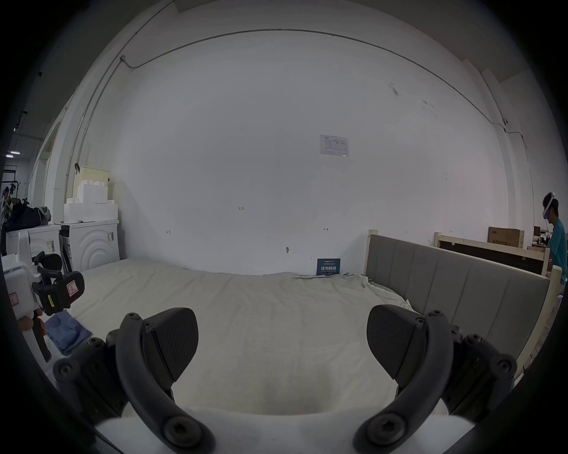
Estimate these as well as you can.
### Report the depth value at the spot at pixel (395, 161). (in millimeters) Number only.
1159

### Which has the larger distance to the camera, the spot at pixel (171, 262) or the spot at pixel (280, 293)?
spot at pixel (171, 262)

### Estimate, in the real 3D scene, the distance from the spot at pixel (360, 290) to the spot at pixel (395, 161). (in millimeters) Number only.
1106

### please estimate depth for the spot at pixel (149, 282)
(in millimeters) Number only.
752

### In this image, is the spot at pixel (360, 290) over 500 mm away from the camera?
Yep

